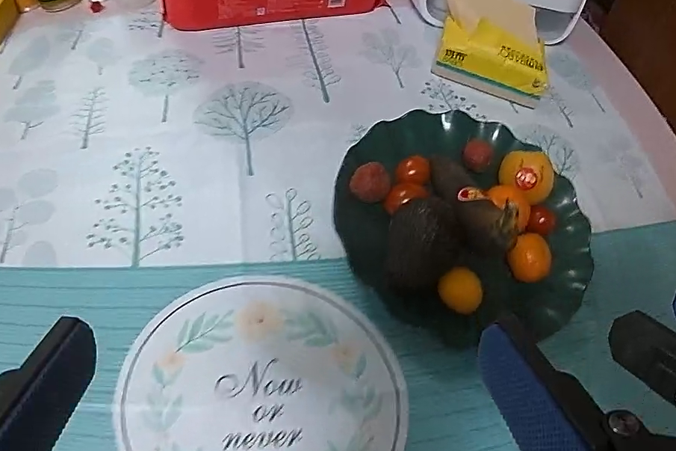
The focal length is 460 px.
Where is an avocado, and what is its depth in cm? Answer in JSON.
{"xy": [423, 229], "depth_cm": 30.7}
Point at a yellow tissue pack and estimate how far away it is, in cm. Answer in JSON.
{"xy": [490, 48], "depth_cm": 45.1}
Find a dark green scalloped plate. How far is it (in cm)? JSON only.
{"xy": [544, 304], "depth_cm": 31.4}
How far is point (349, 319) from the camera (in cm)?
32.5
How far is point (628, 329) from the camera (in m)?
0.110
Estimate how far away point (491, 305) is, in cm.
32.4
